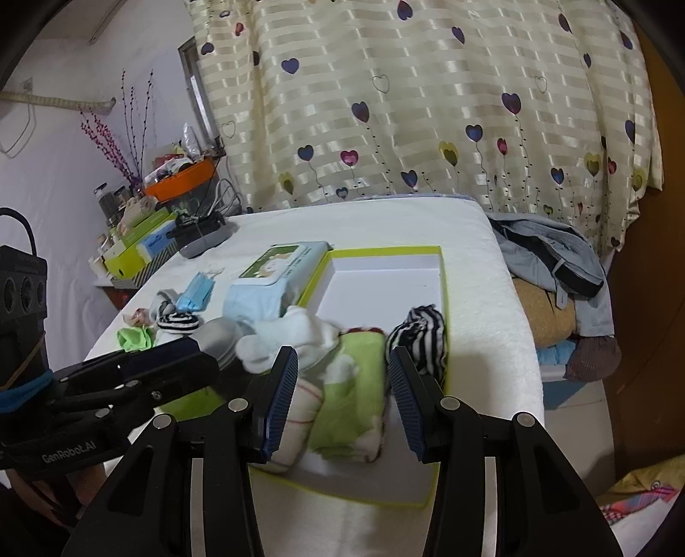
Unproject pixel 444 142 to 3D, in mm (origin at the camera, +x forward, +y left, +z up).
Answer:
(591, -278, 388)

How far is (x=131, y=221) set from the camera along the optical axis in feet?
2.203

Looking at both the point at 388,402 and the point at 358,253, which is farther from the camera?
the point at 358,253

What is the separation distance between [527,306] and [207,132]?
116.9 cm

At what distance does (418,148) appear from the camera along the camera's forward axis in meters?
0.606

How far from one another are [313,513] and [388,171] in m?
0.769

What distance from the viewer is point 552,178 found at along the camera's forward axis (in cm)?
51.7

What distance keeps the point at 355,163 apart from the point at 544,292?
0.598 m

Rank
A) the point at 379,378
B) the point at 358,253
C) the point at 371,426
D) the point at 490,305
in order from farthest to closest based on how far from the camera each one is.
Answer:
1. the point at 358,253
2. the point at 490,305
3. the point at 379,378
4. the point at 371,426

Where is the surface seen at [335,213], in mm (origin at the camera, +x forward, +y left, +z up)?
(543, 12, 157)

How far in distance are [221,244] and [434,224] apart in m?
0.478

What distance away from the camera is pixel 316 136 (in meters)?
0.648

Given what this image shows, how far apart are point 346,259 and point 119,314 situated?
55.6 centimetres

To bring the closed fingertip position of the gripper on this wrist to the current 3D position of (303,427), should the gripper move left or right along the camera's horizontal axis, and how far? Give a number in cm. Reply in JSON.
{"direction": "left", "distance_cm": 2.9}

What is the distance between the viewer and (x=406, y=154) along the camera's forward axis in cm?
60.8

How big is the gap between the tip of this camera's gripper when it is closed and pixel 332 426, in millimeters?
72

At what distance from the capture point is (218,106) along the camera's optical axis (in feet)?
1.836

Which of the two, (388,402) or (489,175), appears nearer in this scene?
(388,402)

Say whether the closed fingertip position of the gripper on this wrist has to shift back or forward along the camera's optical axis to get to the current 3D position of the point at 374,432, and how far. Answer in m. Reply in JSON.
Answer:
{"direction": "forward", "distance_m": 0.029}

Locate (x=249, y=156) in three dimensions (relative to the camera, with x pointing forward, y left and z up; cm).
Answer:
(66.3, 26.4, 37.7)

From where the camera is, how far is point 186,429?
6.6cm

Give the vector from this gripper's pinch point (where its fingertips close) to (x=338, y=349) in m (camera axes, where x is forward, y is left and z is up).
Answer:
(0.089, 0.003, -0.016)

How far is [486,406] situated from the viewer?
0.582ft

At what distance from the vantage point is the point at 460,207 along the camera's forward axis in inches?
17.73

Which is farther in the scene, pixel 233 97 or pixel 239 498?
pixel 233 97

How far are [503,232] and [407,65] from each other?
493 mm

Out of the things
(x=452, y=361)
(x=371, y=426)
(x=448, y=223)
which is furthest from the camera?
(x=448, y=223)
